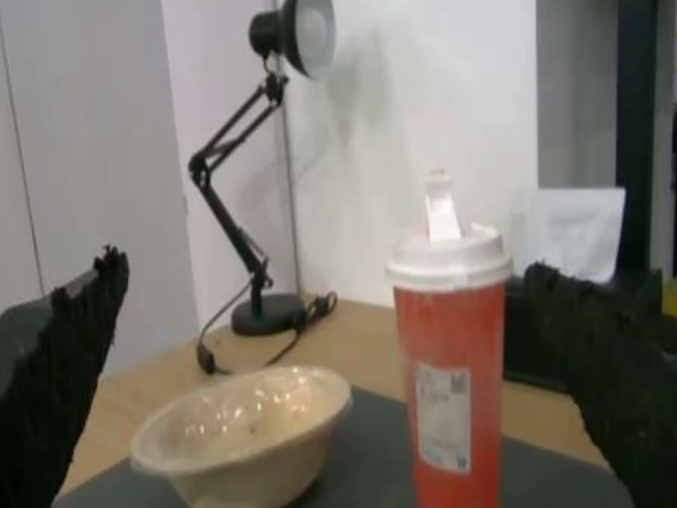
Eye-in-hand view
Query: Please tell me the depth of the cup located at column 450, row 404 as seen from the camera. Measure in centimetres. Roughly is fine.
Result: 33 centimeters
Query: 60 centimeters: is the spot at pixel column 71, row 75 farther than that from the camera? Return a boolean.
Result: true
Query: In terms of depth, which comes first from the camera: the spot at pixel column 512, row 348 or the spot at pixel column 55, row 185?
Result: the spot at pixel column 512, row 348
Query: i need the depth for the spot at pixel column 157, row 193
Measure in centimetres. Roughly is fine.
Result: 124 centimeters
